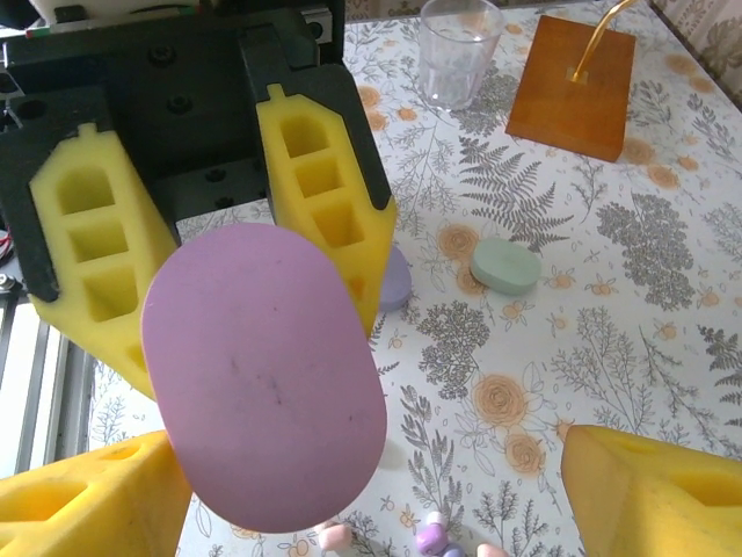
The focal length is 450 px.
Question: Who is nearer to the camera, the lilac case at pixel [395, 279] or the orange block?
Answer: lilac case

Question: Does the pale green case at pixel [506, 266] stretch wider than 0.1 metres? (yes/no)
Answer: no

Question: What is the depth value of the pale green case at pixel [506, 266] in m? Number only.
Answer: 0.382

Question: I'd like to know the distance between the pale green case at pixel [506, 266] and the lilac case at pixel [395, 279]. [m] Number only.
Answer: 0.095

